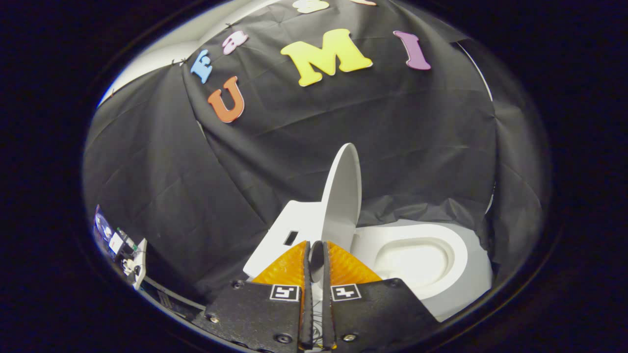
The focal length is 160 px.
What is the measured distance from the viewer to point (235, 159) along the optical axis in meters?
1.136

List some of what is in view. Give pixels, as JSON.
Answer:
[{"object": "open seat", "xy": [458, 245]}]

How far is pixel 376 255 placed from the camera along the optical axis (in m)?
0.438

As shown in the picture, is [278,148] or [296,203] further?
[278,148]

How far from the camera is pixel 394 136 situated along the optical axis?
80.2cm

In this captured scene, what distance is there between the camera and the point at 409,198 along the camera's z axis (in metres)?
1.038

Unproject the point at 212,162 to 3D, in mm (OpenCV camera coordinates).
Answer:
(-838, -150, 1042)

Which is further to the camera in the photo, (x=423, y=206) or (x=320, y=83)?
(x=423, y=206)

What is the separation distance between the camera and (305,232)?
17.52 inches

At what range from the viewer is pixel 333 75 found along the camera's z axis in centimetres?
65.4

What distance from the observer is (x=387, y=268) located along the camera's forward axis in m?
0.399

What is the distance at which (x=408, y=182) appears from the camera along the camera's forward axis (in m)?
0.960

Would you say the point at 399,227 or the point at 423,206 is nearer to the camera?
the point at 399,227

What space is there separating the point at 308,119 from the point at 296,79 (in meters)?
0.293

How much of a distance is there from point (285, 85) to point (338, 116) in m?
0.382

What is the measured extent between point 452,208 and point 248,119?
1605 millimetres

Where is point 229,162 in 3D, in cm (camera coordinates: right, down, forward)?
(-71.9, -15.4, 113.4)

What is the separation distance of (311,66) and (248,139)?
0.731 m
